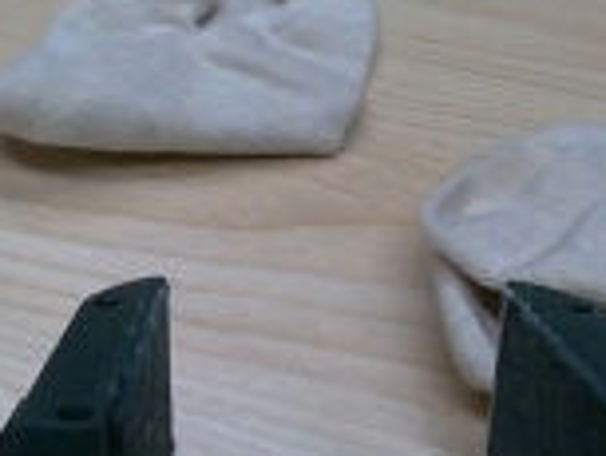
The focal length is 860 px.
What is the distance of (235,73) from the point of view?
0.743 ft

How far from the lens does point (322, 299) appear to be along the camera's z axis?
18.8 centimetres

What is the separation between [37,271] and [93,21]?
0.074m

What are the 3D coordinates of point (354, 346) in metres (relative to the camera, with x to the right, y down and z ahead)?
(0.011, 0.025, 0.179)

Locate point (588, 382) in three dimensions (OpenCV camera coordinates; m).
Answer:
(0.026, 0.014, 0.080)

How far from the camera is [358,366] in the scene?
175 mm

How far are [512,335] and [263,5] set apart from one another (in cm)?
18.7

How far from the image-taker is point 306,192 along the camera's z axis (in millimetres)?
215

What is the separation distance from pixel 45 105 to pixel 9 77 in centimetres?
1.3

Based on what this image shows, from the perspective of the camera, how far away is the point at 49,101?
0.661ft

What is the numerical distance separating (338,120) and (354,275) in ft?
0.158

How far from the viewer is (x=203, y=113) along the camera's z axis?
8.44 inches

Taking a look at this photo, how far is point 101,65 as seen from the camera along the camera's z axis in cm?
21.1

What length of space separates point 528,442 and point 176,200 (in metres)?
0.133

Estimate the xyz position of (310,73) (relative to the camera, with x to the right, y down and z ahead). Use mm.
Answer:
(2, -40, 231)

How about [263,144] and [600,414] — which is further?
[263,144]

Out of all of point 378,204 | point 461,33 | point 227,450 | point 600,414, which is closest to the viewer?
point 600,414

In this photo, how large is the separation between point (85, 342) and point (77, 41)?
14.8 cm

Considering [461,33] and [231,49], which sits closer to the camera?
[231,49]

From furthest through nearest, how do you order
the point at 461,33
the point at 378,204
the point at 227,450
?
the point at 461,33, the point at 378,204, the point at 227,450

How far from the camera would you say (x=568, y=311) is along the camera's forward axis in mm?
95

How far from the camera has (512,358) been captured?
9.8cm
